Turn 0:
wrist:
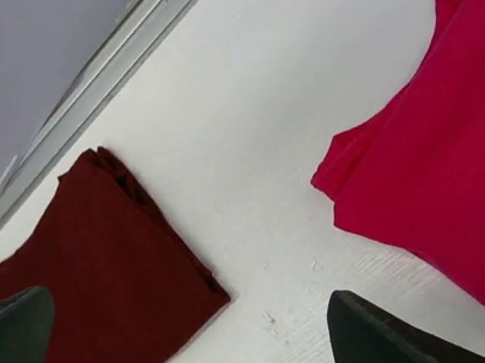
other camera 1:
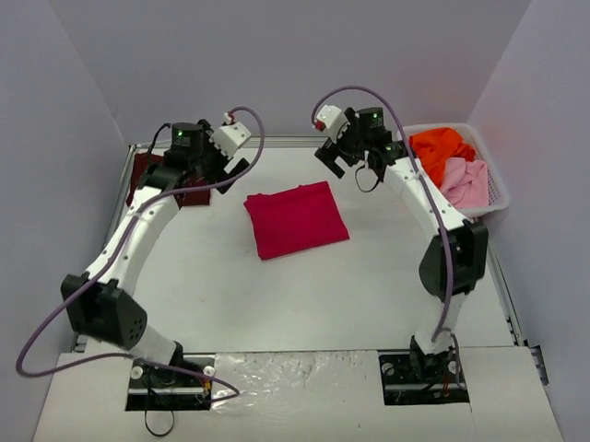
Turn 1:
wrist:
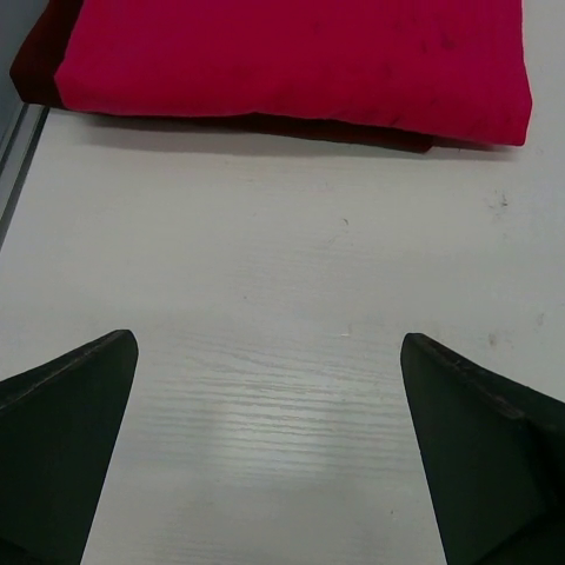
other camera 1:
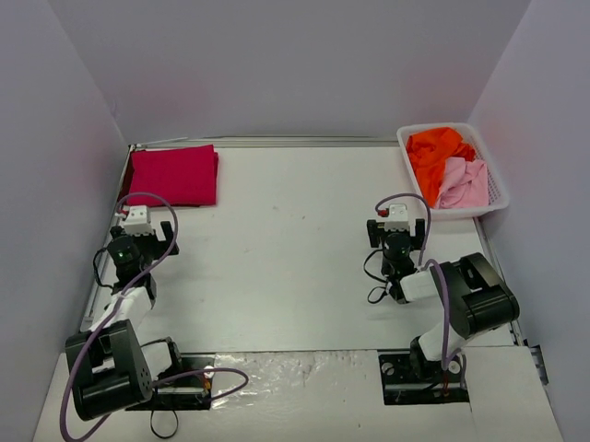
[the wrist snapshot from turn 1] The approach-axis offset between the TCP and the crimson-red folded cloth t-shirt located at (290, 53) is 7 in.
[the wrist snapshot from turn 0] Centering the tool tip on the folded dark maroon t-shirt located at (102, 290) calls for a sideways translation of 4 in left.
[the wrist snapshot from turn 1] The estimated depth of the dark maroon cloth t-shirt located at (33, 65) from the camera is 11 in.
